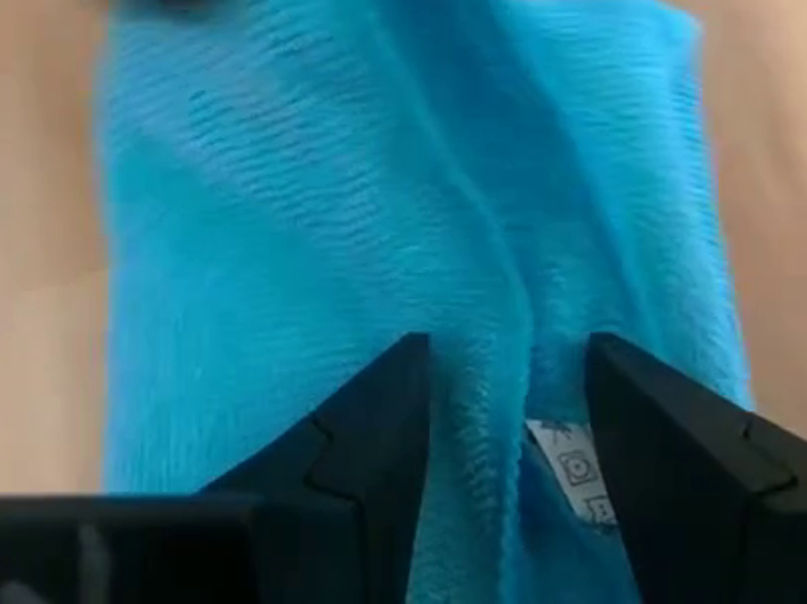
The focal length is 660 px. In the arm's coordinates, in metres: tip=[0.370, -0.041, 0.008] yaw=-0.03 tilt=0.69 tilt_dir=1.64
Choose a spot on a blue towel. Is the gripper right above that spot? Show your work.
Blue towel: pixel (502, 364)
Spot straight below the gripper: (520, 360)
Offset right in the image ≈ -0.004 m
Offset up in the image ≈ 0.000 m
Image right, in the arm's axes = (cos(yaw), sin(yaw)) = (cos(-0.03), sin(-0.03)) = (1.000, -0.030)
Image up, in the arm's axes = (-sin(yaw), cos(yaw)) = (0.030, 1.000)
Move = offset right × image right + offset up × image up = -0.004 × (1.000, -0.030) + 0.000 × (0.030, 1.000) = (-0.004, 0.000) m
New position = tip + move = (0.370, -0.041) + (-0.004, 0.000) = (0.366, -0.041) m
Distance to move = √((-0.004)² + 0.000²) = 0.004 m
Lined up (within 0.02 m)? 0.004 < 0.02, so yes
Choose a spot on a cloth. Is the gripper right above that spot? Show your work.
Cloth: pixel (492, 316)
Spot straight below the gripper: (520, 360)
Offset right in the image ≈ -0.005 m
Offset up in the image ≈ 0.008 m
Image right, in the arm's axes = (cos(yaw), sin(yaw)) = (cos(-0.03), sin(-0.03)) = (1.000, -0.030)
Image up, in the arm's axes = (-sin(yaw), cos(yaw)) = (0.030, 1.000)
Move = offset right × image right + offset up × image up = -0.005 × (1.000, -0.030) + 0.008 × (0.030, 1.000) = (-0.005, 0.008) m
New position = tip + move = (0.370, -0.041) + (-0.005, 0.008) = (0.365, -0.033) m
Distance to move = √((-0.005)² + 0.008²) = 0.009 m
Lined up (within 0.02 m)? 0.009 < 0.02, so yes
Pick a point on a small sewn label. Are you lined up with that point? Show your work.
Small sewn label: pixel (567, 470)
Spot straight below the gripper: (520, 360)
Offset right in the image ≈ 0.007 m
Offset up in the image ≈ -0.018 m
Image right, in the arm's axes = (cos(yaw), sin(yaw)) = (cos(-0.03), sin(-0.03)) = (1.000, -0.030)
Image up, in the arm's axes = (-sin(yaw), cos(yaw)) = (0.030, 1.000)
Move = offset right × image right + offset up × image up = 0.007 × (1.000, -0.030) + (-0.018) × (0.030, 1.000) = (0.006, -0.018) m
New position = tip + move = (0.370, -0.041) + (0.006, -0.018) = (0.376, -0.059) m
Distance to move = √(0.006² + (-0.018)²) = 0.019 m
Lined up (within 0.02 m)? 0.019 < 0.02, so yes
